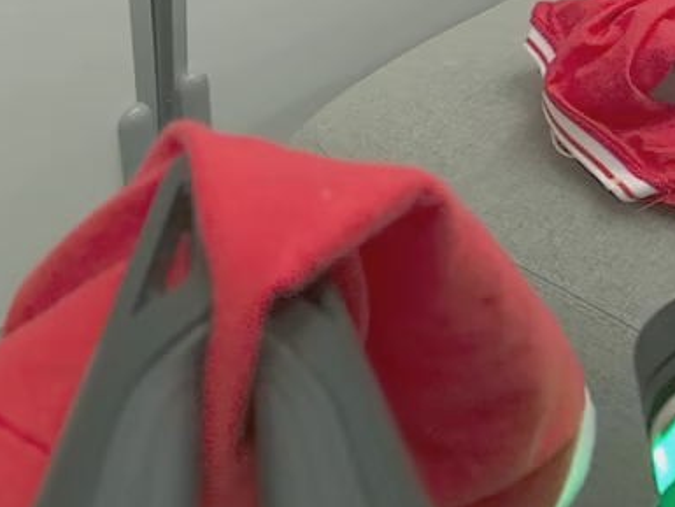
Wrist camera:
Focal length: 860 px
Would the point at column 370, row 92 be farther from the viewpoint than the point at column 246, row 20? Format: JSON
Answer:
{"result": false}
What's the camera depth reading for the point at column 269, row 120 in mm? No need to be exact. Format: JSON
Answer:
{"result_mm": 965}
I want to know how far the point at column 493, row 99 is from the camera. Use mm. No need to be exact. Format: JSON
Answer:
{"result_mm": 589}
